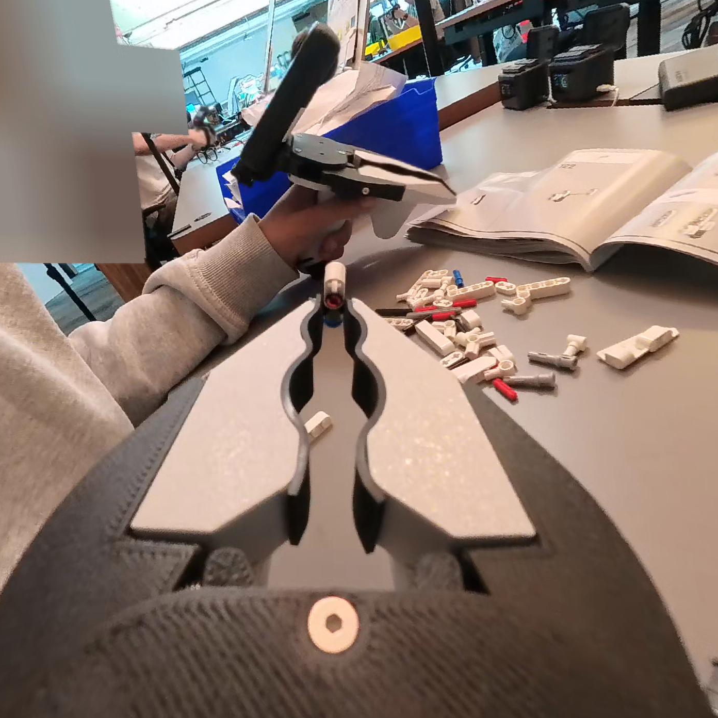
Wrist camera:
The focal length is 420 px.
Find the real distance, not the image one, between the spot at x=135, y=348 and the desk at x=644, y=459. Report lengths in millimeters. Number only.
346
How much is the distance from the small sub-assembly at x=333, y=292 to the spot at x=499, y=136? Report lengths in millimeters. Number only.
552
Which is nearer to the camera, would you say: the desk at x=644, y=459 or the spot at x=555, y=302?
desk at x=644, y=459
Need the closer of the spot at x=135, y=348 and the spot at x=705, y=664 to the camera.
spot at x=705, y=664
